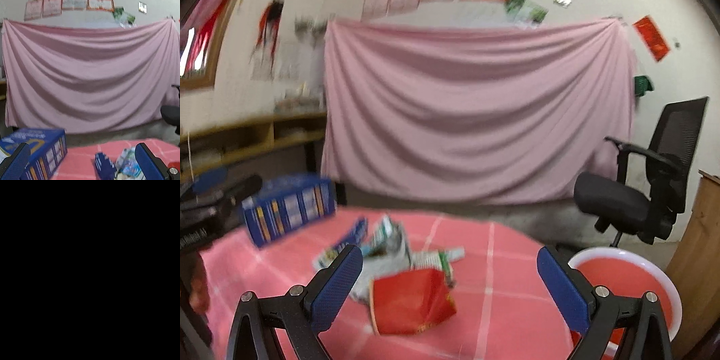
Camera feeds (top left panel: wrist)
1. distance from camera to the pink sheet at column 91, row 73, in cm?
Roughly 103.2 cm.
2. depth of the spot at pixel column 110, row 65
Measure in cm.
Roughly 105.2 cm.
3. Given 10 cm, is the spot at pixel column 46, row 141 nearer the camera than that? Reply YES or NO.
NO.
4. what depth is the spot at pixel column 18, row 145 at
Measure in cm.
Roughly 18.8 cm.
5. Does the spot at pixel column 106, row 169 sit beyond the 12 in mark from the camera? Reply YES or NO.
NO.
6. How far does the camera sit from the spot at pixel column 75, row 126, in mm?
Roughly 1030 mm.
